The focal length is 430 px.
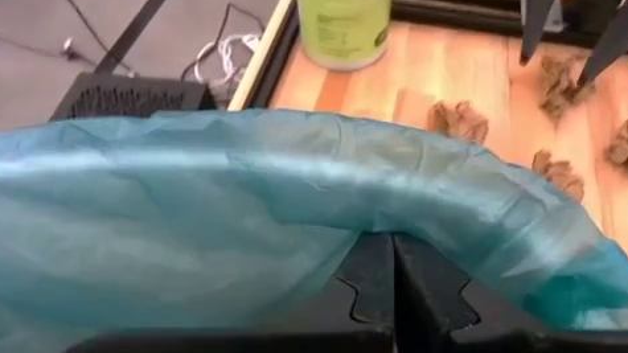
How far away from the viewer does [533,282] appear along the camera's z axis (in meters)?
0.097

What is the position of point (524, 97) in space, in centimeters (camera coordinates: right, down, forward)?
(25.0, -9.4, 48.5)

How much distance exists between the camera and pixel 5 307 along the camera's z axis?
0.125 metres

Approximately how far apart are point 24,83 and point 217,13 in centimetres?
76.4

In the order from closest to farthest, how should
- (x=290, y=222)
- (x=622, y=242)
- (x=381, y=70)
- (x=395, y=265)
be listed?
1. (x=395, y=265)
2. (x=290, y=222)
3. (x=622, y=242)
4. (x=381, y=70)

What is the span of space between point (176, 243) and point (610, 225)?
0.425 m

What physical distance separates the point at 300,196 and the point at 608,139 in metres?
0.478

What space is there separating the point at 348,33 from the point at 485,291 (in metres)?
0.449

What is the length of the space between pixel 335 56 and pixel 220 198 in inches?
16.95

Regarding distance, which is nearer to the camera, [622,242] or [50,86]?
[622,242]

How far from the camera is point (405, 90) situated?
0.500m

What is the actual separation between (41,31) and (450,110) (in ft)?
6.357

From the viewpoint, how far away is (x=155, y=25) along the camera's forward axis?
71.55 inches

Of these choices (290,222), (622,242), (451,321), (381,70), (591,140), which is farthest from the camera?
(381,70)

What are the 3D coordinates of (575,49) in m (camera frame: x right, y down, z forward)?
(0.338, -0.164, 0.518)

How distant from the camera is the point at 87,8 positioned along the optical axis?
1904 millimetres

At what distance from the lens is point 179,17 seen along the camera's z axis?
6.040ft

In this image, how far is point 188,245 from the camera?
117 mm

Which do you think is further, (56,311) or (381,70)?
(381,70)

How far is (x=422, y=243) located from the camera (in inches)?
3.54

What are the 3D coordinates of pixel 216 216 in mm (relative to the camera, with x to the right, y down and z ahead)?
(-24, 10, 111)

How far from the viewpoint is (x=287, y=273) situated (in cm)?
11.7
